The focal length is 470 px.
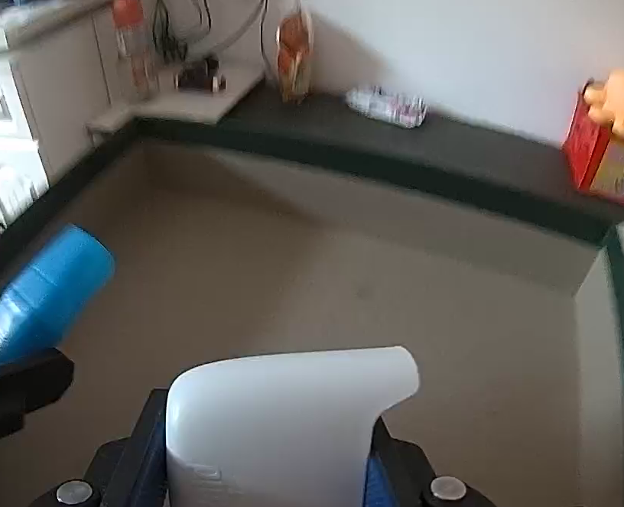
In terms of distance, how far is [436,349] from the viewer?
0.212m

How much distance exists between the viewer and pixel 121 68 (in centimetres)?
97.9

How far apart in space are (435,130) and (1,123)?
0.954 meters

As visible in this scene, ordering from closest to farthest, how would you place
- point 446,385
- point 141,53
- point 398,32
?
point 446,385 → point 141,53 → point 398,32

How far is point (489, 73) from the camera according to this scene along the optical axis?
3.343 ft

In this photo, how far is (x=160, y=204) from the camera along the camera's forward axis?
279 mm

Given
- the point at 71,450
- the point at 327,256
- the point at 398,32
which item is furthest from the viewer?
the point at 398,32

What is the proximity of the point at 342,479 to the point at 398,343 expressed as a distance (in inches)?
4.97

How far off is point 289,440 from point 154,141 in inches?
8.62

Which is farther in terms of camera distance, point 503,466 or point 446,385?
point 446,385

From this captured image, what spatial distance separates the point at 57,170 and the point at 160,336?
890 mm

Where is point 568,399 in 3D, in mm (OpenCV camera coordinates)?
(123, 65, 192)

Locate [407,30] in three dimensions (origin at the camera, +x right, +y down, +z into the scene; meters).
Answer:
(0.235, -0.524, 1.014)

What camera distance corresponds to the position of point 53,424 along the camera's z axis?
0.550 feet

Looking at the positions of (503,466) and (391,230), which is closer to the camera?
(503,466)

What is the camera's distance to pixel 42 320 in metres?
0.122

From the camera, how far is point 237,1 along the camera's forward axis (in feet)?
3.465

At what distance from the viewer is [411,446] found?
0.093 m

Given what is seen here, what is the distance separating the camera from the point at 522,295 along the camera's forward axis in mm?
239

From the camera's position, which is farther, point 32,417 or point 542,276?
point 542,276

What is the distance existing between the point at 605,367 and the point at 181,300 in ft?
0.666

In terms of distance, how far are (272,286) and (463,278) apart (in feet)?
0.337

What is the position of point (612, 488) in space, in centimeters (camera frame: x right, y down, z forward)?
(11.3, 8.2, 13.1)
